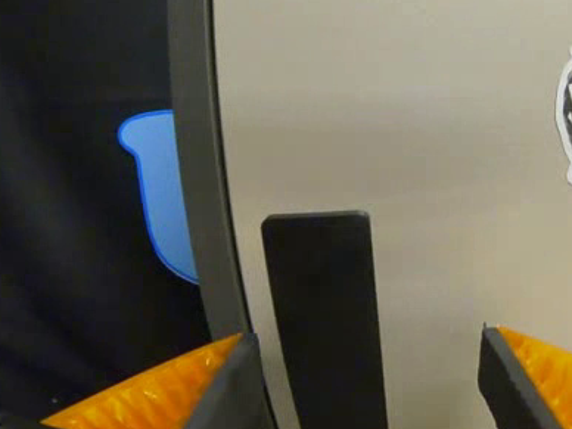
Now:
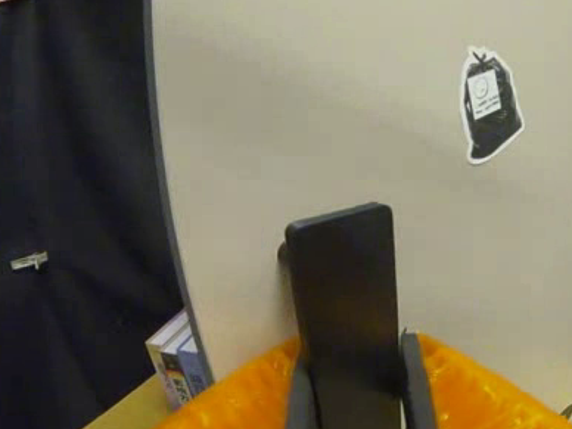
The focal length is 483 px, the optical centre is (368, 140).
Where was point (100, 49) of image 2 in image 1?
[2, 63]
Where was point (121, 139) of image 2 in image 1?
[24, 177]
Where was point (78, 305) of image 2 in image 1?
[4, 387]
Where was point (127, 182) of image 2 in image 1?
[35, 232]
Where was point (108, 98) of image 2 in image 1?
[7, 124]
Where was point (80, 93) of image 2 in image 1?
out of view
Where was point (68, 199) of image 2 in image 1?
out of view
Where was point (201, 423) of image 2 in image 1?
on the gripper
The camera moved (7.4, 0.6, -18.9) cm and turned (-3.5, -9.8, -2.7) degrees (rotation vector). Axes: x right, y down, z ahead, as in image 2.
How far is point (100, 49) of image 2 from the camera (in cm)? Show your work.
Match in image 1: (2, 63)
Lens distortion: too large to triangulate
Estimated depth: about 87.8 cm
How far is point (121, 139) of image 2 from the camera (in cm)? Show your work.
Match in image 1: (24, 177)
Lens distortion: too large to triangulate
Estimated depth: about 88.5 cm
